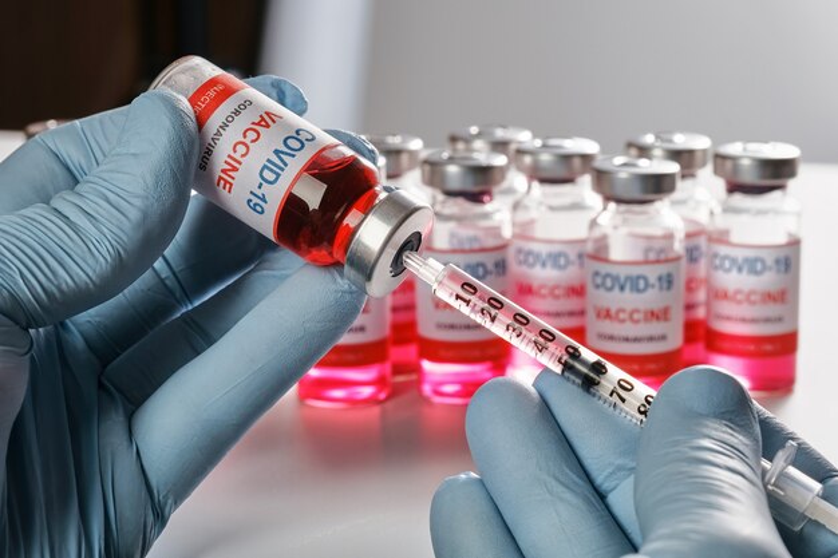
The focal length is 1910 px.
Which is closer to the camera if you compare the vaccine vial at (296, 179) and the pink vaccine vial at (755, 265)? Tell me briefly.
Answer: the vaccine vial
Estimate the camera's range to the syringe barrel at (544, 341). In cm, please. Tell me briefly.
Answer: Looks like 36.6 cm.
How far does the camera sit from the silver aluminum cap at (386, 241), in cm? Tell me briefly.
Answer: I'd say 33.9 cm.
Checking: how far is pixel (16, 234) from my camera right now, in cm? Tell me briefly.
Answer: Depth: 34.4 cm.
Of pixel (291, 299) and pixel (635, 351), which one is farther from the camera? Tell me briefly.
Answer: Pixel (635, 351), I'd say.
So how far away from us is pixel (676, 241) in this picture, in cm? Tell me briefly.
Answer: Looks like 44.0 cm.
Could you work out the distance between the vaccine vial at (296, 179) and the pink vaccine vial at (755, 265), in cm? Tell me briefly.
Answer: ~13.7 cm
